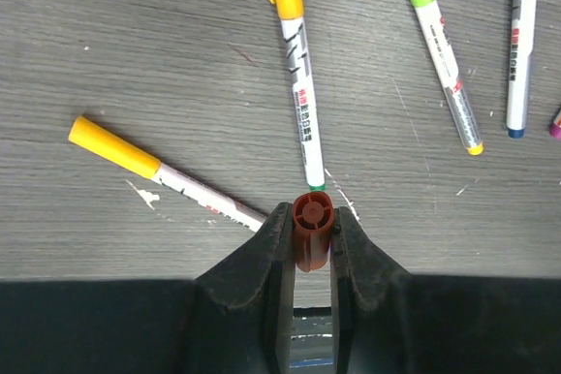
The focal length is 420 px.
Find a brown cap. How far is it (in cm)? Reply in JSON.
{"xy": [313, 233], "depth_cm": 11.2}
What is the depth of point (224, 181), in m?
0.23
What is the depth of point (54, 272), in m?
0.24
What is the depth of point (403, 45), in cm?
20.4
